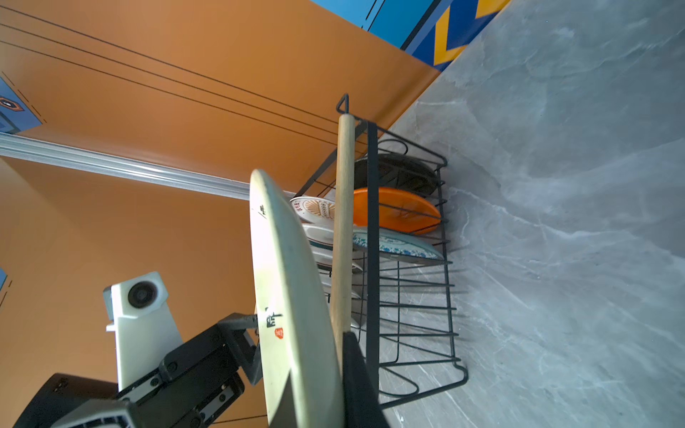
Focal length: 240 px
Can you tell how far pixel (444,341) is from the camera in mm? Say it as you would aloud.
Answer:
Three hundred thirty millimetres
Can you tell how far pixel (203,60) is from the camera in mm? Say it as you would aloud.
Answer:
Four hundred thirty-five millimetres
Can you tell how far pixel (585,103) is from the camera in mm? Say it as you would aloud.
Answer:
Two hundred thirty-one millimetres
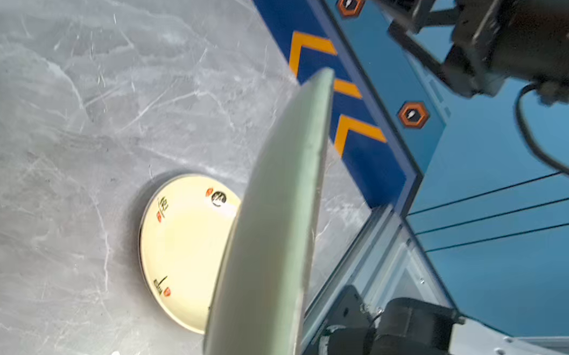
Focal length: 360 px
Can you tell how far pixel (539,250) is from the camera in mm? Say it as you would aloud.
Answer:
Six hundred thirty-six millimetres
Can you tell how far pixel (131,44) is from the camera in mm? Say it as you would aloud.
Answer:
Four hundred millimetres
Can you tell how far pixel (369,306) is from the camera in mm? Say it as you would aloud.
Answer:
Five hundred seventy-three millimetres
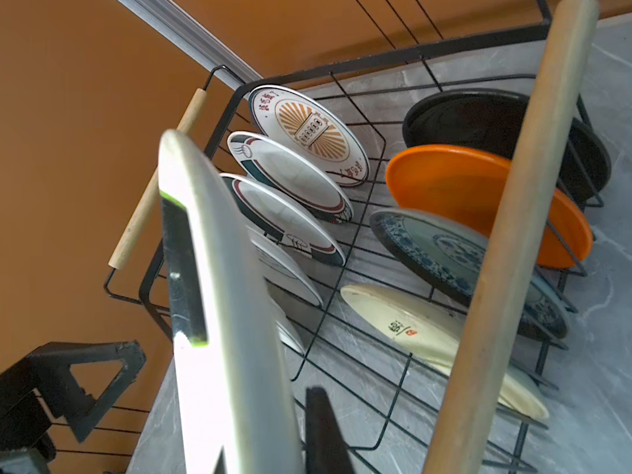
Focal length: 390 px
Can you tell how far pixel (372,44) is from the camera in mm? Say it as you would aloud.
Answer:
Five hundred sixty-two millimetres
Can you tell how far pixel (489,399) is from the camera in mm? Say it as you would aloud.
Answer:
One hundred sixty-three millimetres
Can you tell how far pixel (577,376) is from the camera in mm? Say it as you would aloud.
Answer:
Three hundred eleven millimetres
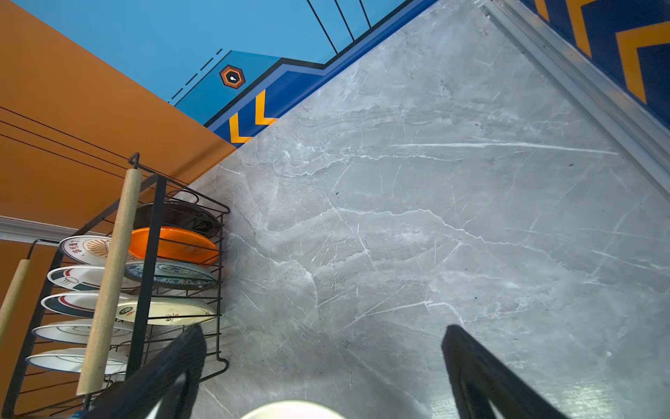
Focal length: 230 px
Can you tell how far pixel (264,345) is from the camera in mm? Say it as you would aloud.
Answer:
Three hundred seventy-one millimetres
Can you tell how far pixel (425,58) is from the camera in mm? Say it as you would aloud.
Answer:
Three hundred seventy-six millimetres
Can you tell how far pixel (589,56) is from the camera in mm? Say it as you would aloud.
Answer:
Two hundred ninety-nine millimetres
